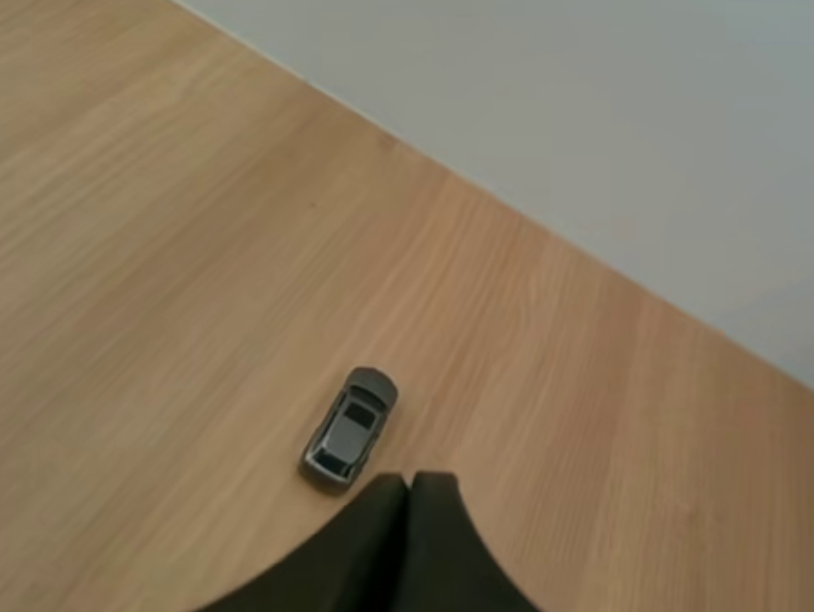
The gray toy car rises 0.9 inches from the work surface.
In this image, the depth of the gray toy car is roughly 12.0 inches.
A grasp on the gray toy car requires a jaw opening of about 0.9 inches.
